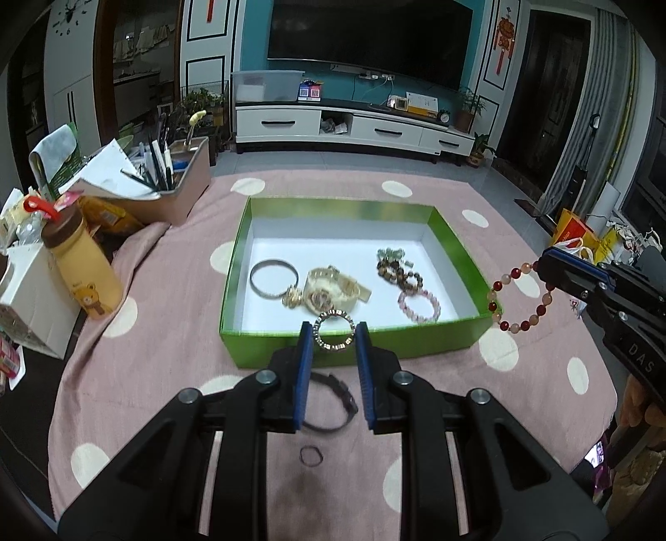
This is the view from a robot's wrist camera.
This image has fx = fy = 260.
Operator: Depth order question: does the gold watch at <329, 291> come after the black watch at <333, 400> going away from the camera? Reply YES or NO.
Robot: YES
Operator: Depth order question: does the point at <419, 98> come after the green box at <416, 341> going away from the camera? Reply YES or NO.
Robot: YES
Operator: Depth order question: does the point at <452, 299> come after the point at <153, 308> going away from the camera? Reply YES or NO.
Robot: YES
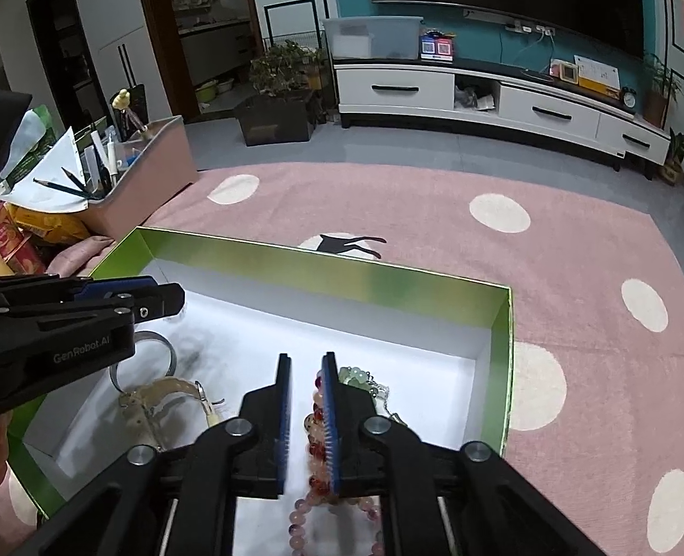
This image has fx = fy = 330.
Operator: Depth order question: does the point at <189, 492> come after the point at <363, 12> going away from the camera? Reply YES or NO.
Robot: NO
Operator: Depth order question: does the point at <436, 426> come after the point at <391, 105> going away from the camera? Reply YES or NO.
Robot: NO
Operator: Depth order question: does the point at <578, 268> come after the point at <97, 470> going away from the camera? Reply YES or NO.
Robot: YES
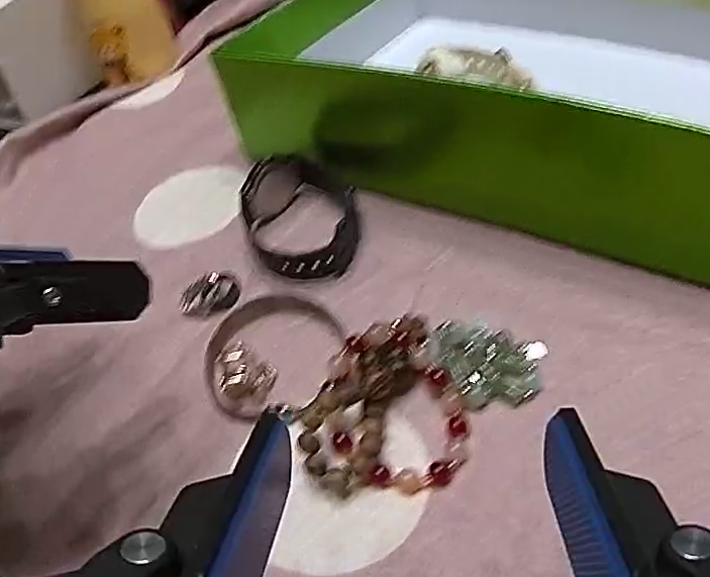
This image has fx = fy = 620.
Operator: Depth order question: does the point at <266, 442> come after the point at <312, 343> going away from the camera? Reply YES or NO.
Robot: NO
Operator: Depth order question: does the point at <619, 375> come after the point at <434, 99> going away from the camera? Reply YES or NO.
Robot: NO
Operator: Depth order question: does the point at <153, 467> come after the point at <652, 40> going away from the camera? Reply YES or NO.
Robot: NO
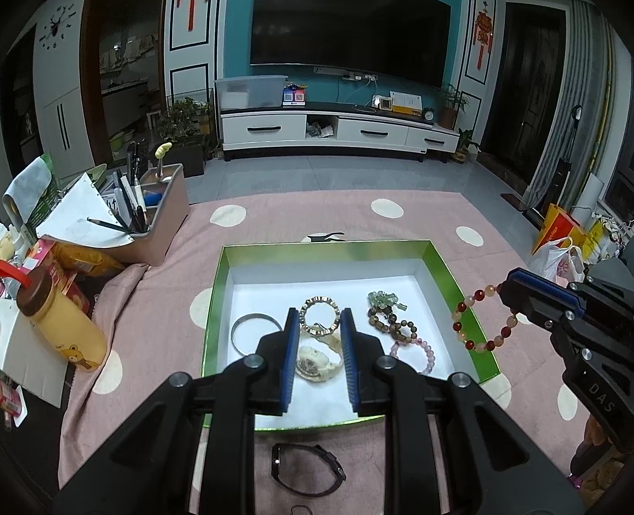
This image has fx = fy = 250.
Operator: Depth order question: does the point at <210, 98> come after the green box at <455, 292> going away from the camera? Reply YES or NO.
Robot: YES
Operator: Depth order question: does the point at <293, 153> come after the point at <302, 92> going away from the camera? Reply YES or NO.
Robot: YES
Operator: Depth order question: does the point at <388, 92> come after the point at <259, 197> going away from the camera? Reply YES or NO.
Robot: YES
